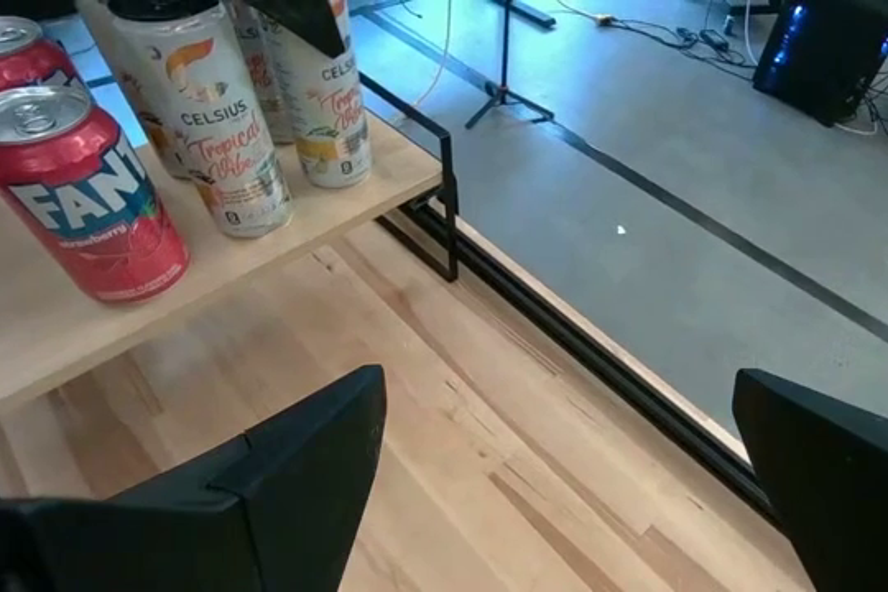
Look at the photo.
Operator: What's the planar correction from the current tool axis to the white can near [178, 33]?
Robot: left: 19.3 cm, up: 8.7 cm
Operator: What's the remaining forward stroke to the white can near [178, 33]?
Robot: approximately 21.1 cm
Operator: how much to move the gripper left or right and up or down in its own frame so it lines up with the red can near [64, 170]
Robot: left: 24.1 cm, up: 2.2 cm
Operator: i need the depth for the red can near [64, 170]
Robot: approximately 26.3 cm
